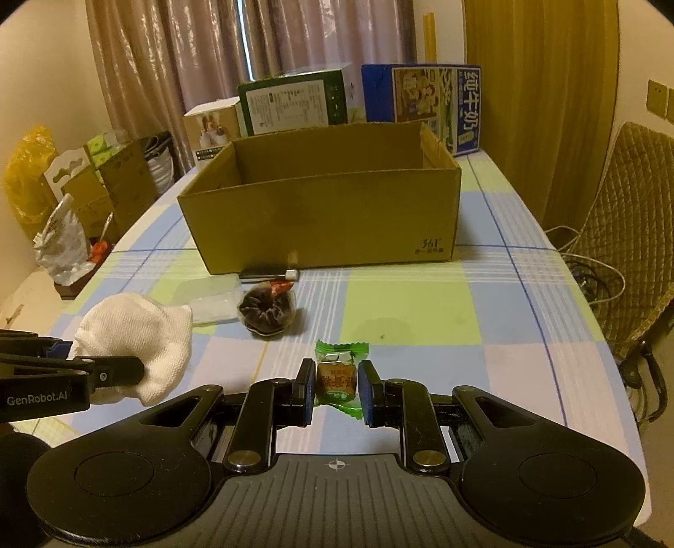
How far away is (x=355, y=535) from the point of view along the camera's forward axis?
0.038m

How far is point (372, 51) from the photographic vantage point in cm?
119.4

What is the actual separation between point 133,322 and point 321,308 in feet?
0.705

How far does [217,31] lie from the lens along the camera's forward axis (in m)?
1.088

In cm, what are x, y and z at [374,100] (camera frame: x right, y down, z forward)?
(7.4, -37.1, 53.1)

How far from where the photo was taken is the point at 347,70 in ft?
1.722

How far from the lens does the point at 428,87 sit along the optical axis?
50.8 centimetres

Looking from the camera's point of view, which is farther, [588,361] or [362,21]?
[362,21]

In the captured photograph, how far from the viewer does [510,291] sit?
34.2 centimetres

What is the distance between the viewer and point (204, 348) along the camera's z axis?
0.326m

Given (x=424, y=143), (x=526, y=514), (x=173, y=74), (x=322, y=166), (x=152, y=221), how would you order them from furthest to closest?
(x=173, y=74) > (x=152, y=221) > (x=322, y=166) > (x=424, y=143) > (x=526, y=514)

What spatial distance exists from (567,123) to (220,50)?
5.048 feet

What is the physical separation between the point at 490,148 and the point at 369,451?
799mm

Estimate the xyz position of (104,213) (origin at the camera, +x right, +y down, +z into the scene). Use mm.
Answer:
(-969, -323, 1025)

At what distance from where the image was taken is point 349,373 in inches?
5.13

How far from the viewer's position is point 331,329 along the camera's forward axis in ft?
1.092

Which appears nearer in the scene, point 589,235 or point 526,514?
point 526,514

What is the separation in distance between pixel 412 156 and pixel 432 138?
0.096 m

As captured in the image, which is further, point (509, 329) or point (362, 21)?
point (362, 21)

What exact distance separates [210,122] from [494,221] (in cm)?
58.9

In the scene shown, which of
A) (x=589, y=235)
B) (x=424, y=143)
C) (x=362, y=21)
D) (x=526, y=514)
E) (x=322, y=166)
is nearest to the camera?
(x=526, y=514)

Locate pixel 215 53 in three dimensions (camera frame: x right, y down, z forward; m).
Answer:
(-0.618, -1.216, 1.186)

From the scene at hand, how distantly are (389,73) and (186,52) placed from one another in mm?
1414
